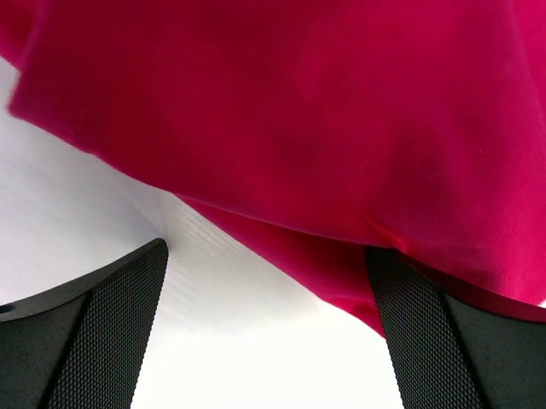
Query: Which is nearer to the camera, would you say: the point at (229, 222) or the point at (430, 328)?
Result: the point at (430, 328)
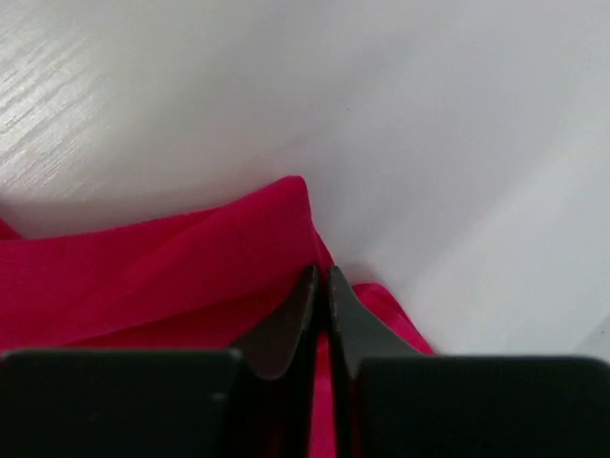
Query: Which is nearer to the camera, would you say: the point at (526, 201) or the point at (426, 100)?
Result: the point at (426, 100)
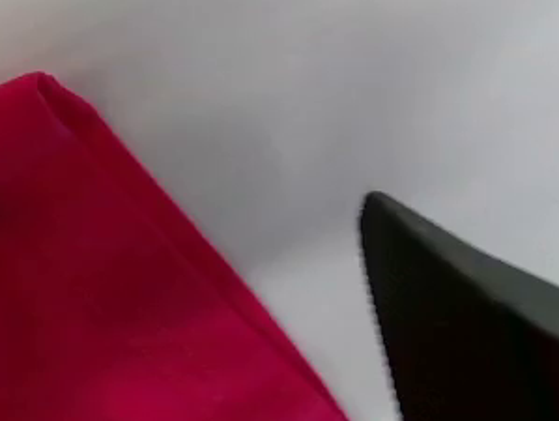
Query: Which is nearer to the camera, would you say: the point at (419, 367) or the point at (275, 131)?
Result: the point at (419, 367)
